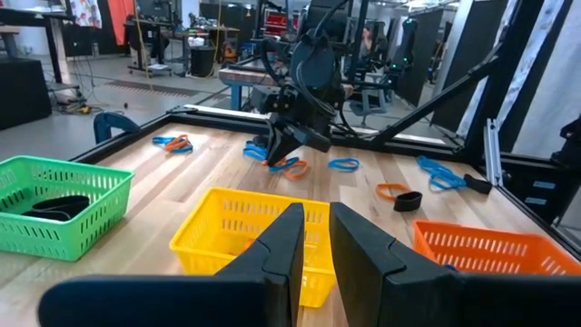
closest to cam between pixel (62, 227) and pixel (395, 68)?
From the camera's viewpoint, the closer of pixel (62, 227) and pixel (395, 68) is pixel (62, 227).
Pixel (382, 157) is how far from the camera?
The depth at pixel (382, 157) is 662 millimetres.
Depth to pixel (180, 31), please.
The camera sees pixel (180, 31) at a depth of 4840 millimetres.
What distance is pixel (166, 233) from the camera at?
Looking through the camera, pixel (166, 233) is about 348 millimetres away.
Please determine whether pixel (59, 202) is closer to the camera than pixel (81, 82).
yes
